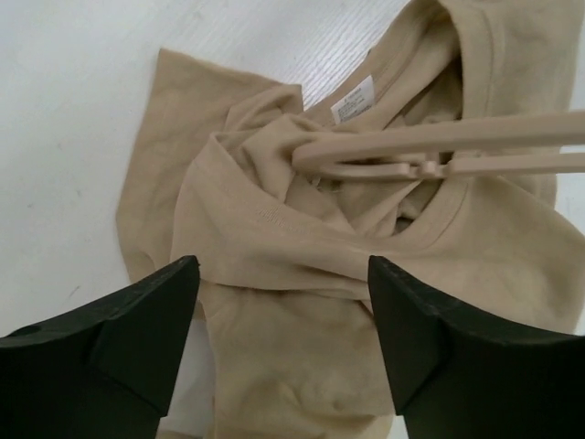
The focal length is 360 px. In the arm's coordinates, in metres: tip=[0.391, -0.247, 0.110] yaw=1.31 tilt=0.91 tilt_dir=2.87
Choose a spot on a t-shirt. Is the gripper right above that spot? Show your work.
T-shirt: at (275, 230)
Spot straight below the gripper: (282, 258)
Error right in the picture ≈ -0.004 m
Error up in the picture ≈ 0.014 m
Picture right, in the arm's axes = (cos(yaw), sin(yaw)) = (cos(1.31), sin(1.31)) = (0.258, 0.966)
Picture up, in the arm's axes = (-sin(yaw), cos(yaw)) = (-0.966, 0.258)
Move = error right × picture right + error up × picture up = -0.004 × (0.258, 0.966) + 0.014 × (-0.966, 0.258) = (-0.015, 0.000) m
New position = tip + move = (0.391, -0.247) + (-0.015, 0.000) = (0.376, -0.247) m
Length of the move = √((-0.015)² + 0.000²) = 0.015 m
Lined up (within 0.02 m)? 0.015 < 0.02, so yes
